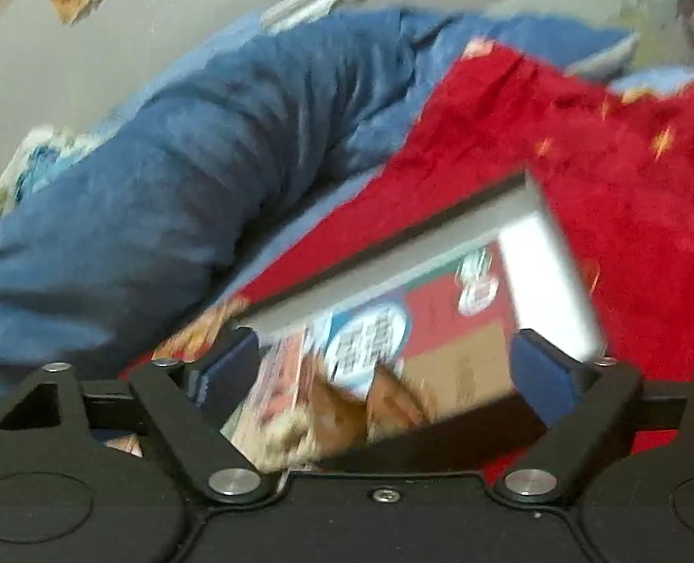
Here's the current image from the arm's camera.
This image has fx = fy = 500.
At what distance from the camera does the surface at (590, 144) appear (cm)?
It's 39.4 centimetres away.
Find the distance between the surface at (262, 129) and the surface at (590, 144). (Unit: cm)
They're about 46.6 centimetres apart.
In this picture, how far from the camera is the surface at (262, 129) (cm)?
The surface at (262, 129) sits about 70.0 centimetres away.
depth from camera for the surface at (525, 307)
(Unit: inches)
11.9 inches from the camera.
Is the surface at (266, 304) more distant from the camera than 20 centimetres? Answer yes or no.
yes
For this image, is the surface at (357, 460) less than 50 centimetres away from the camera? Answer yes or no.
yes
